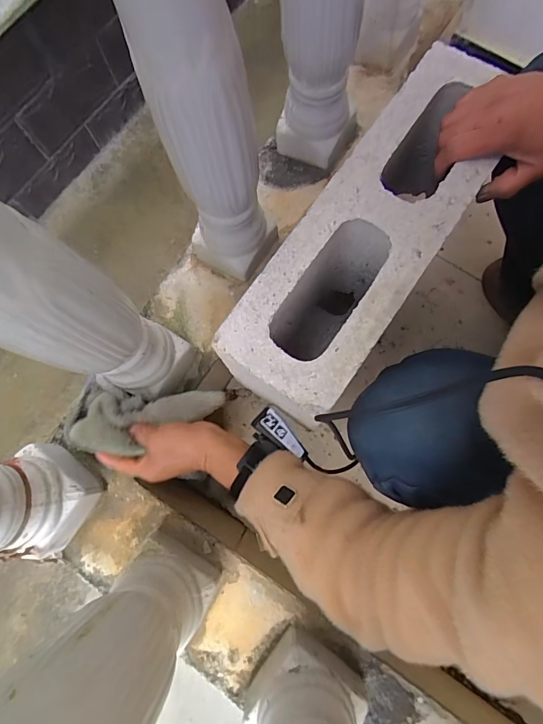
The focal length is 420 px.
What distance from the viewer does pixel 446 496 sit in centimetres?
34.8

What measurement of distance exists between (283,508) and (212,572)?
0.174m

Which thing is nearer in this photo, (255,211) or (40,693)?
(40,693)

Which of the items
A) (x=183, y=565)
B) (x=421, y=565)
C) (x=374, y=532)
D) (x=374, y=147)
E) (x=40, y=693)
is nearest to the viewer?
(x=40, y=693)

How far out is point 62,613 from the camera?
211.7 cm

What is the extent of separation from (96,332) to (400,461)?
0.933ft

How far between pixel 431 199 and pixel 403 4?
0.429 meters

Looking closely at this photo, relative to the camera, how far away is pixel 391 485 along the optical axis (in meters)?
0.378

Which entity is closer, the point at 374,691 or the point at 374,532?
the point at 374,532

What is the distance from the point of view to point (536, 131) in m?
0.365

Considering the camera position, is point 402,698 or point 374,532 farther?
point 402,698

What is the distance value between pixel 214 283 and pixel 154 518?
340mm

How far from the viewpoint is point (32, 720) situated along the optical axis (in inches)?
8.09

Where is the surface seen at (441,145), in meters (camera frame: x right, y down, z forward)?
(0.166, -0.211, 0.407)

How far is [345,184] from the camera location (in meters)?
0.395

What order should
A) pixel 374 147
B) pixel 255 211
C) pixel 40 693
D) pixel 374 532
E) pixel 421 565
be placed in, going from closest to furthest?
pixel 40 693 → pixel 421 565 → pixel 374 532 → pixel 374 147 → pixel 255 211

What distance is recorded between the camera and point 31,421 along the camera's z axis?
2434mm

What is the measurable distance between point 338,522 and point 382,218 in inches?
11.14

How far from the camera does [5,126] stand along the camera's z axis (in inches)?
87.92

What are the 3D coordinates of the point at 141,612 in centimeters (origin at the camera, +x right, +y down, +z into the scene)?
(-10.5, 20.2, 33.9)

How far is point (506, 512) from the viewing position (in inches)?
8.46

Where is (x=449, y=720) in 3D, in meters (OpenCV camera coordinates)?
(0.210, 0.423, 0.493)

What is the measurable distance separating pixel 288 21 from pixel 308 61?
0.143 feet
